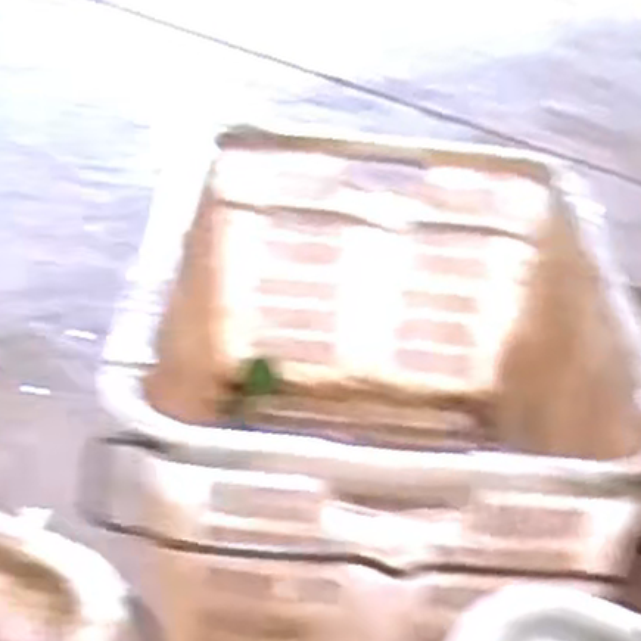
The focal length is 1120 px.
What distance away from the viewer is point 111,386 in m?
0.884

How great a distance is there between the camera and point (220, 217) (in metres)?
1.405

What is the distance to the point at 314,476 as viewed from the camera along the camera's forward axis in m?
0.856

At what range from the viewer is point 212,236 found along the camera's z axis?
1409 mm

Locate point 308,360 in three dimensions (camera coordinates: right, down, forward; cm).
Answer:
(-1.6, 5.5, 154.0)

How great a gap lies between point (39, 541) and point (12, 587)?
40mm

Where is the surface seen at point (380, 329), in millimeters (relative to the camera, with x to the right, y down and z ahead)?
(83, 12, 1528)

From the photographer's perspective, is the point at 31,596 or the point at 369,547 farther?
the point at 369,547

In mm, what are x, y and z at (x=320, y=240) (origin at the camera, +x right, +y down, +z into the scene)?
(1, -102, 1455)

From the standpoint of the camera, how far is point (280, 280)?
1.477m

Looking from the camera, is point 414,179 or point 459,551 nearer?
point 459,551

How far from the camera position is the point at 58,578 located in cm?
68.1

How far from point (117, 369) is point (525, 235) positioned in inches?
26.36

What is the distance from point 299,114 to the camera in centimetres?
260.7

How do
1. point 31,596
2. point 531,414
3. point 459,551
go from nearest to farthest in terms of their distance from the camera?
point 31,596
point 459,551
point 531,414

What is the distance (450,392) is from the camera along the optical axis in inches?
59.74

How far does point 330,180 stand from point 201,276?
0.202 metres

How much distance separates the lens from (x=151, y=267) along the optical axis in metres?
1.082

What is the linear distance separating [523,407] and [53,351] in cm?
65.9

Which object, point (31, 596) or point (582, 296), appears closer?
point (31, 596)

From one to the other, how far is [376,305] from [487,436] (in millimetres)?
233

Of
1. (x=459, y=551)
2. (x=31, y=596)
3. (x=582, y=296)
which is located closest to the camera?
(x=31, y=596)

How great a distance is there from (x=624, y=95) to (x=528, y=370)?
4.764 feet
